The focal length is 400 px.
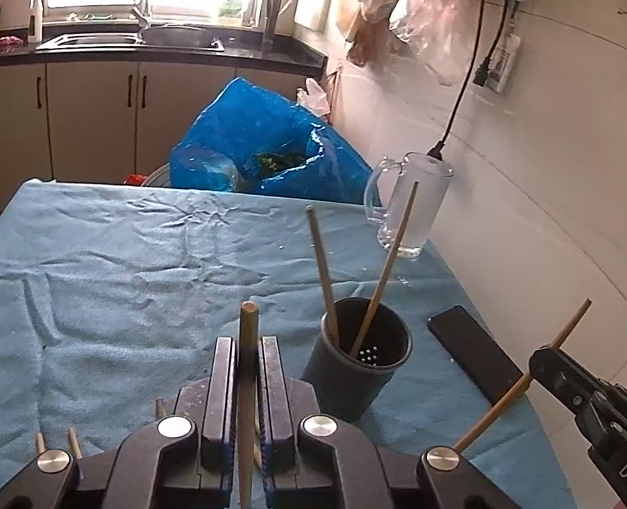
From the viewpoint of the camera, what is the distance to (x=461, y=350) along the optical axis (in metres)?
0.478

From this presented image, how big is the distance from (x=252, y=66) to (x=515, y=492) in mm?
1485

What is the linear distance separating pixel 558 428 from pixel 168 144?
5.038ft

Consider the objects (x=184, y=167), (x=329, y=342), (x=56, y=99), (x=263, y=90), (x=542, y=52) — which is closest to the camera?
(x=329, y=342)

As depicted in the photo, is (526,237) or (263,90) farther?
(263,90)

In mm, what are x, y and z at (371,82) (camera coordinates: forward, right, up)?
(1099, 189, 511)

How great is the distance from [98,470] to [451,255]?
0.811m

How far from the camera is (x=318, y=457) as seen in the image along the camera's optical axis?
0.074 metres

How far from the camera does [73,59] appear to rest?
1117mm

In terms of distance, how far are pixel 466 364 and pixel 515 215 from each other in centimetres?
31.1

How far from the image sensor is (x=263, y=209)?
63.0 centimetres

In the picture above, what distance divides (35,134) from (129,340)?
138.2 cm

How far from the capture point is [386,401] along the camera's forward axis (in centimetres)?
39.6

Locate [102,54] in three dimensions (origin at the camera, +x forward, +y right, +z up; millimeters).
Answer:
(1148, -741, 737)

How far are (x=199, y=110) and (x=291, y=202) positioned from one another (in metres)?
0.957

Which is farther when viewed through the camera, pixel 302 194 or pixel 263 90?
pixel 263 90

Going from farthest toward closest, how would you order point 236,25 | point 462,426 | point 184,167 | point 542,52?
1. point 236,25
2. point 184,167
3. point 542,52
4. point 462,426

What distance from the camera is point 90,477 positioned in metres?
0.059

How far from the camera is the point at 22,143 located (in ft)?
4.040

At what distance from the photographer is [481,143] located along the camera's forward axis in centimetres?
70.2

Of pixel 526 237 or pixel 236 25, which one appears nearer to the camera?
pixel 526 237

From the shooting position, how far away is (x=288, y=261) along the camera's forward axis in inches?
21.29

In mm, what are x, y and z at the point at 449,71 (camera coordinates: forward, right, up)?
(699, 286, 359)
